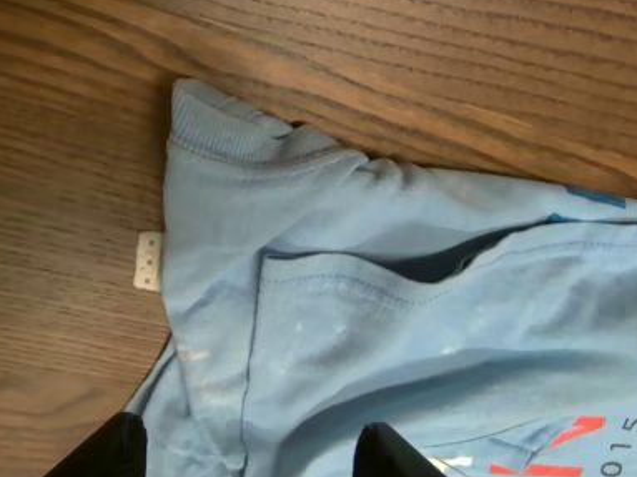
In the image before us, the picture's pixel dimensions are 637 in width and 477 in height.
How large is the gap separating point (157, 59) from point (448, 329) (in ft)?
0.530

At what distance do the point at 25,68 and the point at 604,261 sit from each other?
0.794ft

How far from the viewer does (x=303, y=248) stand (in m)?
0.212

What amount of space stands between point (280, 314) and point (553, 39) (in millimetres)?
144

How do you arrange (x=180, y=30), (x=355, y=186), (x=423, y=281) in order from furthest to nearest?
(x=423, y=281)
(x=355, y=186)
(x=180, y=30)

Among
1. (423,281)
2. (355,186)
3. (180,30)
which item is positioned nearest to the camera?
(180,30)

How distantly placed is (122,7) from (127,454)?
0.469 ft

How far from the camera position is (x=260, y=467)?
0.255m

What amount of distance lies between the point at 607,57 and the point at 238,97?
13.8 centimetres

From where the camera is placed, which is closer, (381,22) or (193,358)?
(381,22)

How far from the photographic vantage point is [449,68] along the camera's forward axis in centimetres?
20.2

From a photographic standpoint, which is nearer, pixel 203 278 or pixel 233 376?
pixel 203 278

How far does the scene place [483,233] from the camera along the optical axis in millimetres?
226

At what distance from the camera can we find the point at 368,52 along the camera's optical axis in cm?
19.2

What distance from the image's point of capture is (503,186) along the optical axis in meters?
0.224

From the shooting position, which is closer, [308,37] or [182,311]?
[308,37]

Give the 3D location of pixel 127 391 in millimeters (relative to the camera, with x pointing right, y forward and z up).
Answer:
(-88, 237, -70)

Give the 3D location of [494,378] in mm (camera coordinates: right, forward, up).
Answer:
(78, 253, -63)

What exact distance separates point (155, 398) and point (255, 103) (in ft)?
0.451

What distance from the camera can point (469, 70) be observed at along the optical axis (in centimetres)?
20.4

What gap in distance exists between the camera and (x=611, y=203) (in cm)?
23.7

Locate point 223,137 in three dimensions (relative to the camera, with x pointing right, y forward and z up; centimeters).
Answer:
(-3.5, 19.3, 3.7)

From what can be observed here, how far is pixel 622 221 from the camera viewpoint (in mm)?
243
